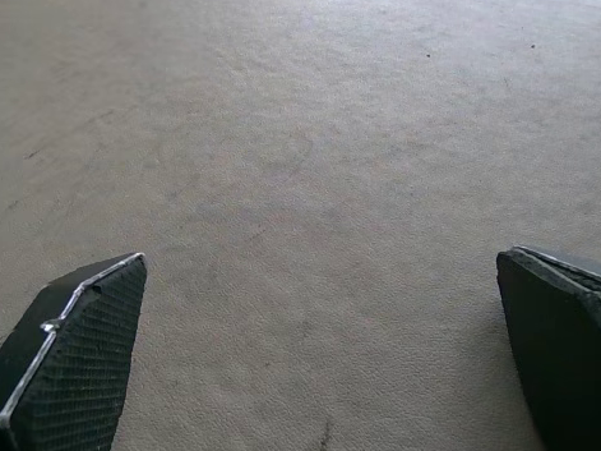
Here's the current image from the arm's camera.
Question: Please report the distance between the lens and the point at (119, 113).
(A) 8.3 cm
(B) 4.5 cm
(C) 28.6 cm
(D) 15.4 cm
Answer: (D) 15.4 cm

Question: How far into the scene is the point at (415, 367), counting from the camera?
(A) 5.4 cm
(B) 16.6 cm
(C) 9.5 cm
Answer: (C) 9.5 cm

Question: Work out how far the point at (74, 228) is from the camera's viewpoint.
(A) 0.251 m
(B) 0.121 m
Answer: (B) 0.121 m

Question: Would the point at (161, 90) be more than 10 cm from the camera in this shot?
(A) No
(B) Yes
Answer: (B) Yes

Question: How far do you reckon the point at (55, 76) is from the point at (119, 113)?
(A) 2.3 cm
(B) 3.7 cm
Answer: (B) 3.7 cm

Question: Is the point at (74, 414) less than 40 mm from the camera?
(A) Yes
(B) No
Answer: (B) No

